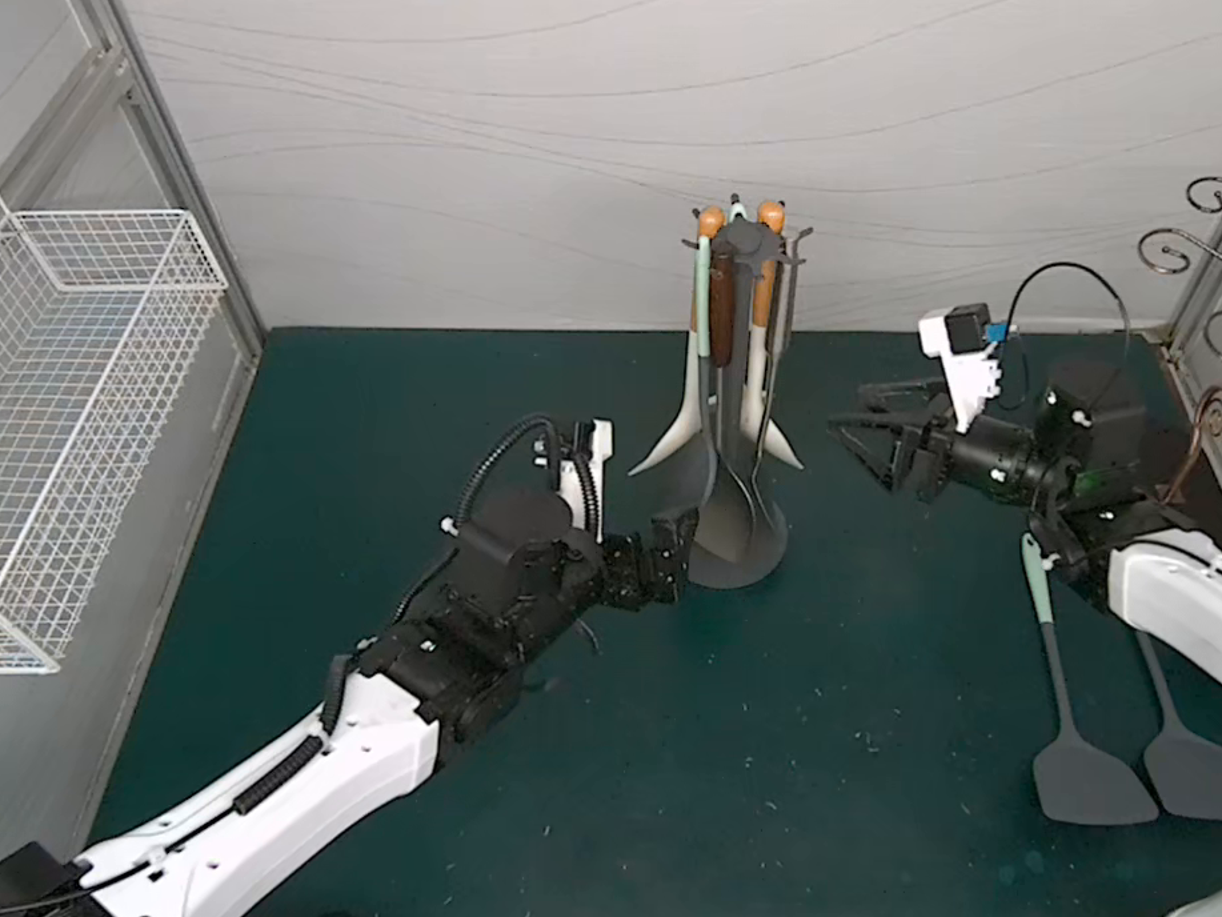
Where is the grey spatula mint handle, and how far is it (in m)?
(1077, 784), 0.853 m
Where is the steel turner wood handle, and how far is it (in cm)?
(733, 245), 73.7 cm
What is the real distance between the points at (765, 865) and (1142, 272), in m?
0.606
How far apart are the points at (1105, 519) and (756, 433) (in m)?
0.348
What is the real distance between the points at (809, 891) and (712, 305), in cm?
49.6
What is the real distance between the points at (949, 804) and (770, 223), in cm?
53.4
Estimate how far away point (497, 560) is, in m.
0.584
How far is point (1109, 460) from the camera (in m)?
0.672
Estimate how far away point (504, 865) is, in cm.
83.4
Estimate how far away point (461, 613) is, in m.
0.615
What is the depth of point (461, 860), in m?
0.839
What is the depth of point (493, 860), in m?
0.834
